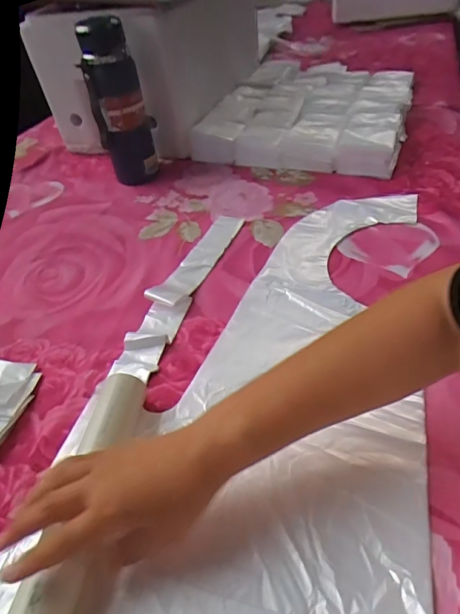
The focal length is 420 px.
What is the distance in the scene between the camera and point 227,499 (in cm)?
34.0

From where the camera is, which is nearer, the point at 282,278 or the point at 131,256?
the point at 282,278

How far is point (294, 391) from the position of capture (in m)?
0.288

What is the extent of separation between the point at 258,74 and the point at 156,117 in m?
0.253

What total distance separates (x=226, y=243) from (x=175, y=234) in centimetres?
7.8

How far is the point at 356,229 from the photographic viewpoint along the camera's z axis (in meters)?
0.571

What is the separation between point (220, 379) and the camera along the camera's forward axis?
16.39 inches

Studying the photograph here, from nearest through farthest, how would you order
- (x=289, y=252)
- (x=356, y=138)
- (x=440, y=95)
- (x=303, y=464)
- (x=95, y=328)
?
(x=303, y=464) → (x=95, y=328) → (x=289, y=252) → (x=356, y=138) → (x=440, y=95)

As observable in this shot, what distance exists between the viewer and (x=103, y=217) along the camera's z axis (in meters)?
0.647

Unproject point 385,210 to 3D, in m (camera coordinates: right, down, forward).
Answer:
(0.214, -0.133, 0.584)

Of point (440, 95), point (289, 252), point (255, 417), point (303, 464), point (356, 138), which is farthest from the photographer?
point (440, 95)

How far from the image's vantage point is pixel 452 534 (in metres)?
0.304

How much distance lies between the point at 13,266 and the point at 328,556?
50.9 centimetres

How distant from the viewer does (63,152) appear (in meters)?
0.826

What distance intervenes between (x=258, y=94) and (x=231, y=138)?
6.76 inches

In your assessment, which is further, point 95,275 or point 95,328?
point 95,275

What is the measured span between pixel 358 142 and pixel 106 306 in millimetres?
439

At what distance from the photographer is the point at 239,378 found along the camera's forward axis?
1.360ft

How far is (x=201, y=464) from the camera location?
11.01 inches

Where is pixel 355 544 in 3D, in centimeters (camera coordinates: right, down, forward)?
(9.0, 17.0, 30.4)

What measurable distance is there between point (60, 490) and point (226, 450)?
0.114m

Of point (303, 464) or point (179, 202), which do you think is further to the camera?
point (179, 202)

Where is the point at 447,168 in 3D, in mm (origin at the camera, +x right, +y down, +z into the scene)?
(335, -214, 651)
